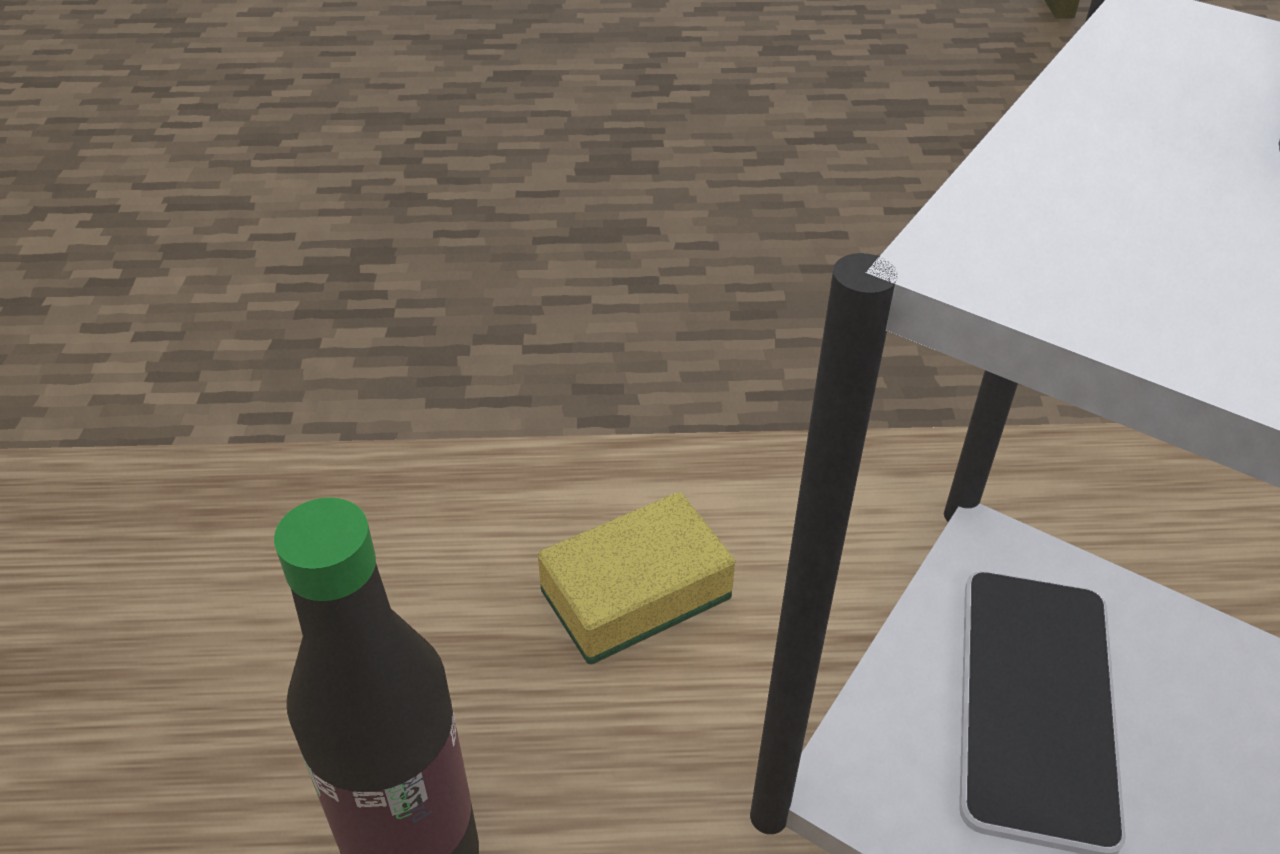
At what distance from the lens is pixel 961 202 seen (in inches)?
13.84

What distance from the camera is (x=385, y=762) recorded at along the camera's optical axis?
42.7 centimetres

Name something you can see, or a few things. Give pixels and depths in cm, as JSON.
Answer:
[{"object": "sponge", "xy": [635, 576], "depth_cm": 61.3}]

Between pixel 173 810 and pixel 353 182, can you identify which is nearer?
pixel 173 810

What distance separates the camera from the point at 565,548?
626 mm

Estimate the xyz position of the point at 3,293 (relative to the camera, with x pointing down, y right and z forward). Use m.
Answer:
(-0.265, -1.264, 2.311)

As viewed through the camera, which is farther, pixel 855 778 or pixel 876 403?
pixel 876 403

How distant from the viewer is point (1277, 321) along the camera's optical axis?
31.2cm

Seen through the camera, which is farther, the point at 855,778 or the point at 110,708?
the point at 110,708

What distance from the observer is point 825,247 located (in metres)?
2.436

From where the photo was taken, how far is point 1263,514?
0.691m

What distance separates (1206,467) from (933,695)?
0.267 m

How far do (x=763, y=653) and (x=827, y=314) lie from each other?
322mm

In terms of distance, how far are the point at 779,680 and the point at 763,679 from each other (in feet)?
0.493

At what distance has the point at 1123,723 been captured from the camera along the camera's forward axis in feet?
1.876

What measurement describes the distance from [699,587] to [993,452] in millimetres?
179

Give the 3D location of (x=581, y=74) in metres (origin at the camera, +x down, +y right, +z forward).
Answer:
(-0.894, -0.148, 2.953)

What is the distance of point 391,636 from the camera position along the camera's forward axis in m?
0.413
